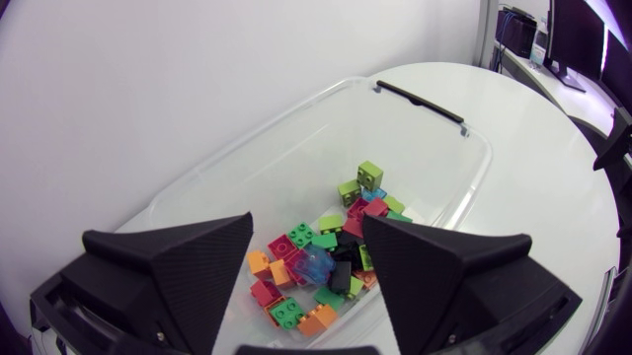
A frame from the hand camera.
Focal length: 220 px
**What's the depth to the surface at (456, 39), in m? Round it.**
The camera is 0.83 metres from the surface at (456, 39).

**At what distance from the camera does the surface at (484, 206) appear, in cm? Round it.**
The surface at (484, 206) sits about 28 centimetres away.

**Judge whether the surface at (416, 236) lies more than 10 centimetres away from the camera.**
no

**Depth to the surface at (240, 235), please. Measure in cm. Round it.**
The surface at (240, 235) sits about 9 centimetres away.

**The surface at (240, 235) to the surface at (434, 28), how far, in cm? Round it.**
~99 centimetres

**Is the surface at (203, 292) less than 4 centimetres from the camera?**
no

